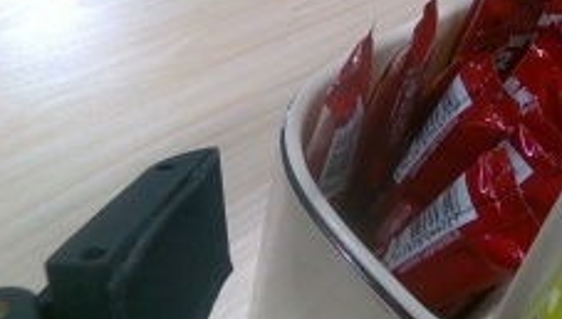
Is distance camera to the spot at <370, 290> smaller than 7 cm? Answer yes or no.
no
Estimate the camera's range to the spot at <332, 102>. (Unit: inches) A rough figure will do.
Looks like 4 in.
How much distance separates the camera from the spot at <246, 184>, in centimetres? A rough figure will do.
Depth: 29 cm.
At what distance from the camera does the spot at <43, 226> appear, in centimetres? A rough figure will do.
Depth: 26 cm.
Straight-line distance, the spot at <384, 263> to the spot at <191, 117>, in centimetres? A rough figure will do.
The distance is about 19 cm.
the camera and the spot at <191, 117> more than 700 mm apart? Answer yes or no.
no
